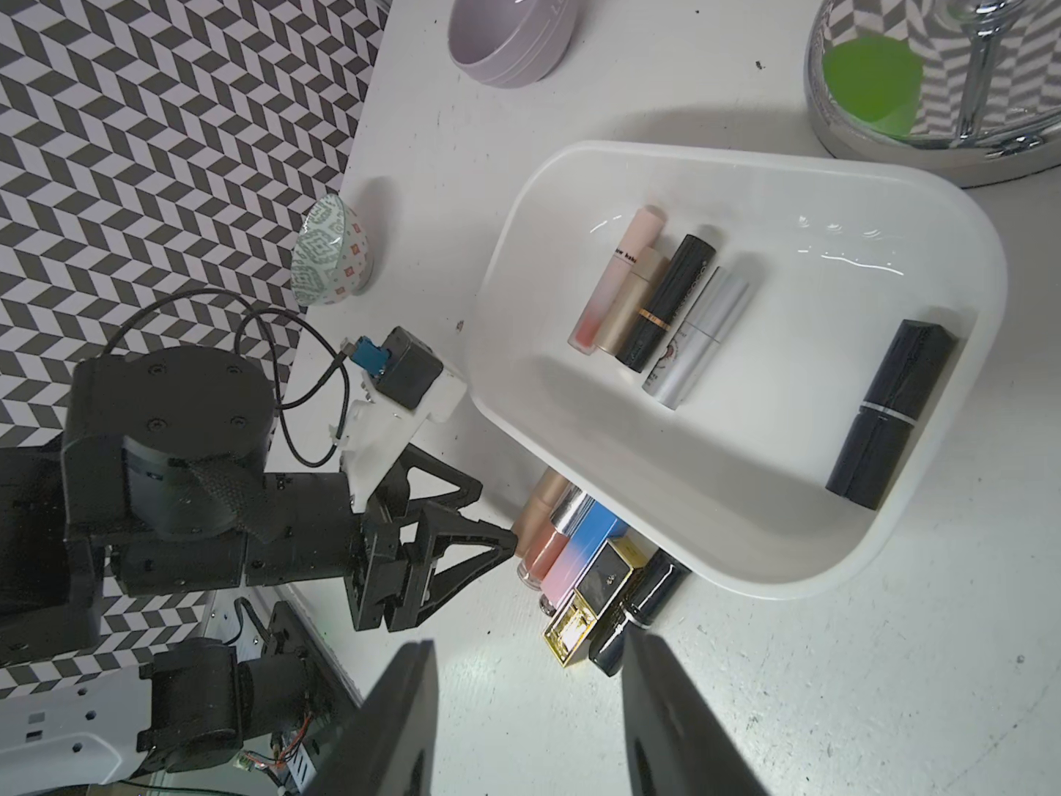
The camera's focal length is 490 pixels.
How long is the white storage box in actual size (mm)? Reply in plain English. The length of the white storage box is about 241mm.
